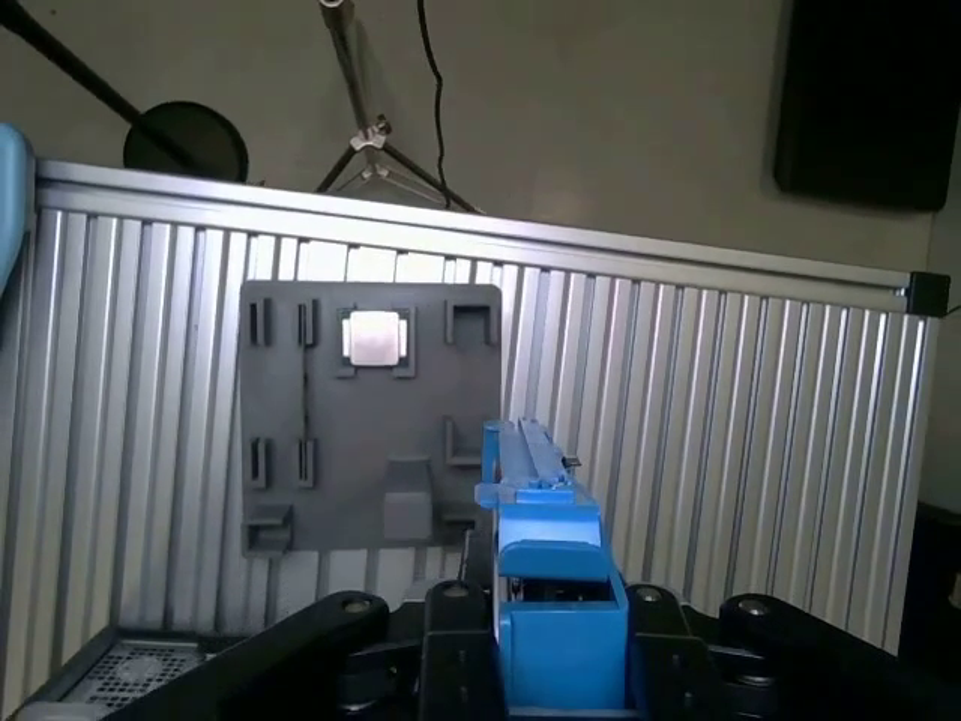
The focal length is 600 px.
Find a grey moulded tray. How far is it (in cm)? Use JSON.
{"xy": [371, 379], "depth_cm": 47.4}
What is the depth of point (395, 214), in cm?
48.1
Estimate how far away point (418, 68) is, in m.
1.268
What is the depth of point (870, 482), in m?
0.548
